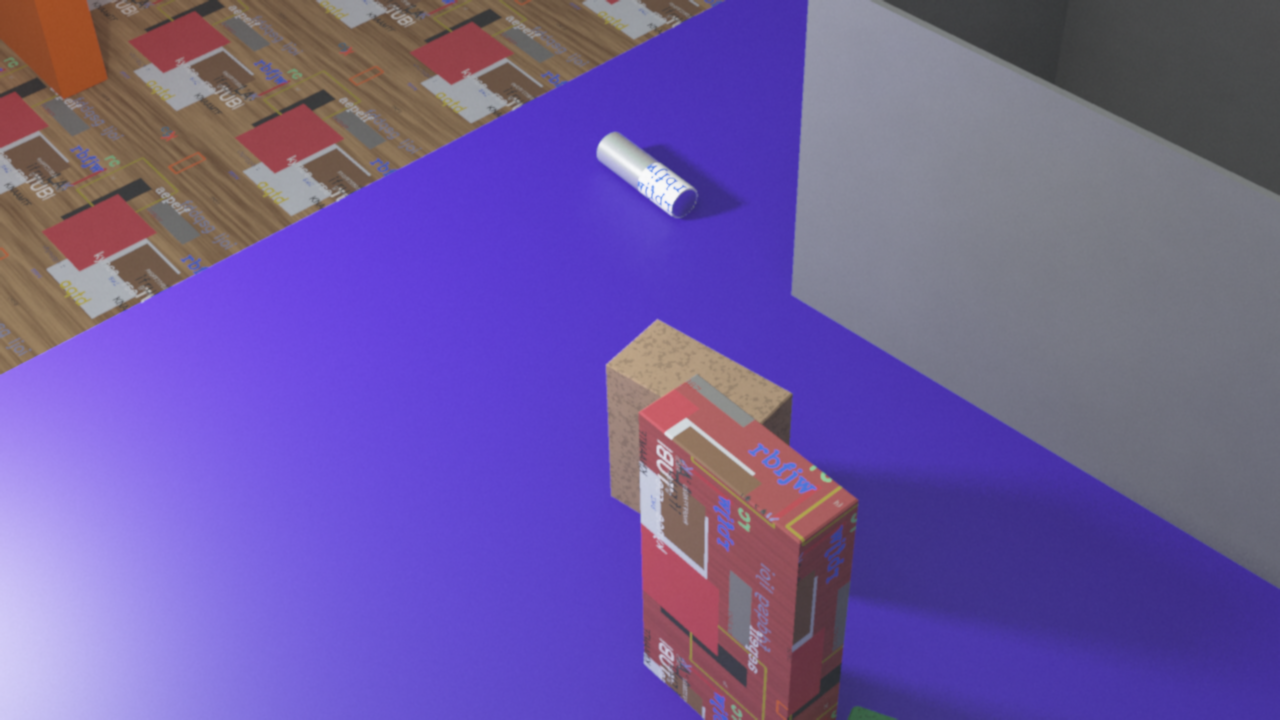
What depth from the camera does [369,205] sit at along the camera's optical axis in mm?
1159

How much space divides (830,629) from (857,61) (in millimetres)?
301

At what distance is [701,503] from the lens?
0.791m

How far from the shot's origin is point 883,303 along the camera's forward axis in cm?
104.4

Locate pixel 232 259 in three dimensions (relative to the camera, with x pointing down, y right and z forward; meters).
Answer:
(-0.059, -0.240, 1.127)

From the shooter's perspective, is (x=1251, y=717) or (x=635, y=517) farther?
(x=635, y=517)

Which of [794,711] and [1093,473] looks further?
[1093,473]

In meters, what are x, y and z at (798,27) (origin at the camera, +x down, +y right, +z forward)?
(-0.222, 0.106, 1.280)

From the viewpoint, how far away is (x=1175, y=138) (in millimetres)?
1176

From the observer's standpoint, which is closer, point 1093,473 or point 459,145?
point 1093,473

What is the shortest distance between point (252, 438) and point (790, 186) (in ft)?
1.186

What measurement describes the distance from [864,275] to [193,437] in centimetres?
37.3

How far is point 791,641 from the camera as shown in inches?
31.11

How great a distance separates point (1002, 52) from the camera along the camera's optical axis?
1.141 metres

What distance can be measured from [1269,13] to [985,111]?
266 millimetres

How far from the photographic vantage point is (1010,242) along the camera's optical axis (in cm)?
94.7

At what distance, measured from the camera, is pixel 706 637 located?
2.795 feet
